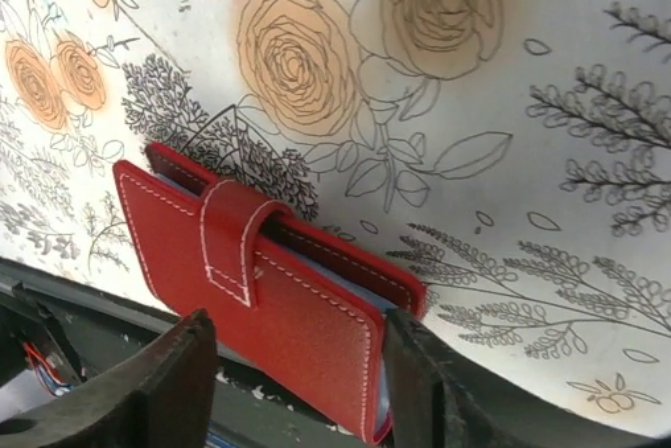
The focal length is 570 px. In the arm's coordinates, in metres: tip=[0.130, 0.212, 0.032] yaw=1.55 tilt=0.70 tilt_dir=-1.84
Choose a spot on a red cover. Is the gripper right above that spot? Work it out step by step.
Red cover: pixel (299, 325)
Where the gripper would land: (311, 308)
Gap right in the picture ≈ -0.005 m
Gap up in the picture ≈ -0.010 m
Picture right, in the arm's axes = (cos(yaw), sin(yaw)) = (cos(1.55), sin(1.55)) = (0.021, 1.000)
Picture up, in the arm's axes = (-sin(yaw), cos(yaw)) = (-1.000, 0.021)
Move = gap right · picture right + gap up · picture up = -0.005 · (0.021, 1.000) + (-0.010) · (-1.000, 0.021) = (0.010, -0.005) m
Target = tip + move = (0.130, 0.212) + (0.010, -0.005) = (0.140, 0.207) m
Length of the move = √(0.010² + (-0.005)²) = 0.011 m
Lined up (within 0.02 m)? 0.011 < 0.02, so yes
